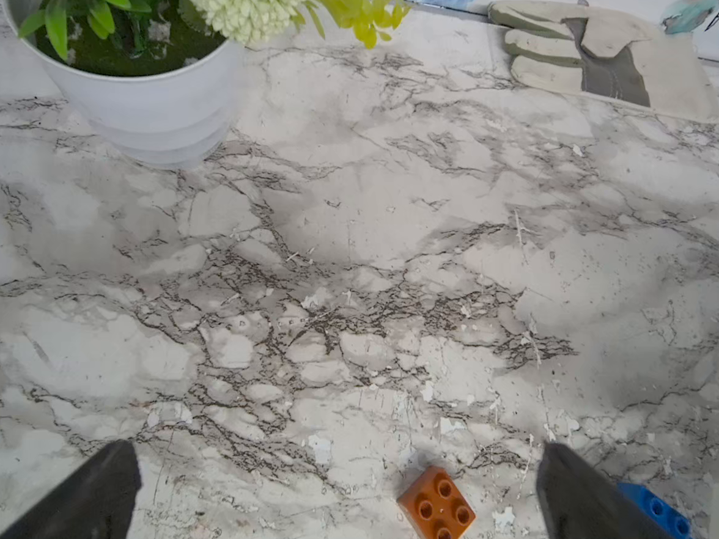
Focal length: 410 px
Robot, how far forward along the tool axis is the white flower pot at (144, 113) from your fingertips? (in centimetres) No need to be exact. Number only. 17
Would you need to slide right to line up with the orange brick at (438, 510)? Yes.
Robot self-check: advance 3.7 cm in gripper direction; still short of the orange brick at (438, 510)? Yes.
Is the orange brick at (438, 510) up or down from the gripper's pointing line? down
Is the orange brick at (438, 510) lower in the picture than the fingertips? Yes.
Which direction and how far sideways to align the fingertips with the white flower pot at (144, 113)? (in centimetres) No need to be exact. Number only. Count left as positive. +11
